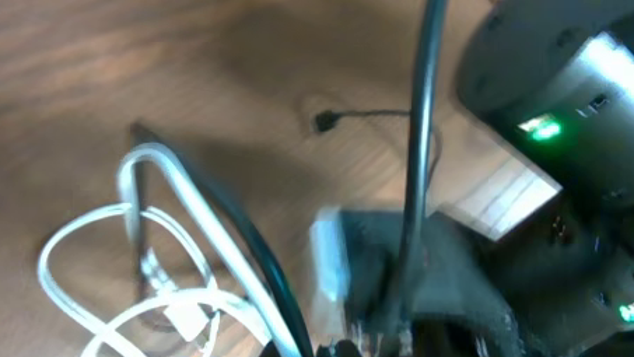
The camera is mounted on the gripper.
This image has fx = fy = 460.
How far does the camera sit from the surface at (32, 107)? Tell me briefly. Approximately 26.1 cm.
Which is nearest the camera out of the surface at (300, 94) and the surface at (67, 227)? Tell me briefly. The surface at (67, 227) is closest.
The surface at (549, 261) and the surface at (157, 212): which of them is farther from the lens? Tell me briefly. The surface at (157, 212) is further away.
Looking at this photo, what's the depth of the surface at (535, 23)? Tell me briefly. Approximately 13.6 cm.
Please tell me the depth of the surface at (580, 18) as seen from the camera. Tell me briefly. Approximately 12.1 cm.
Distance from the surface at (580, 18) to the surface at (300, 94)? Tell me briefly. roughly 25.3 cm
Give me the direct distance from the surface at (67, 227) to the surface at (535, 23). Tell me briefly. ~24.6 cm
